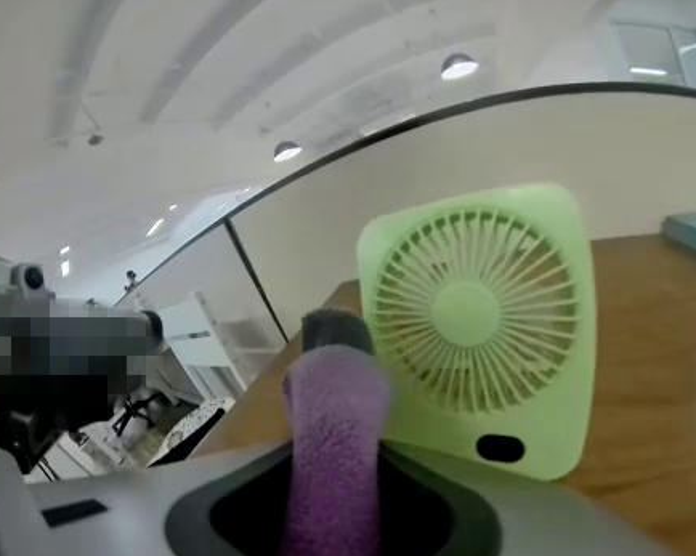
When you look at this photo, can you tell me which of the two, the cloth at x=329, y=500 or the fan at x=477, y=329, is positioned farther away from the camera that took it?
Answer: fan
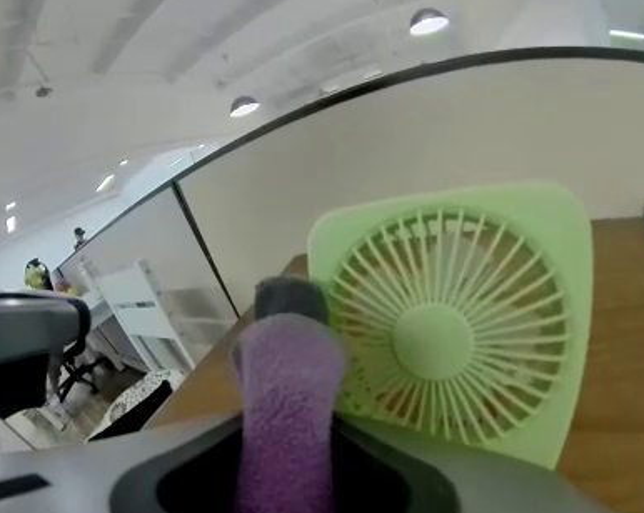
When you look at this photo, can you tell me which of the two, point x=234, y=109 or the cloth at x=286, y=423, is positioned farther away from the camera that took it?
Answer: point x=234, y=109
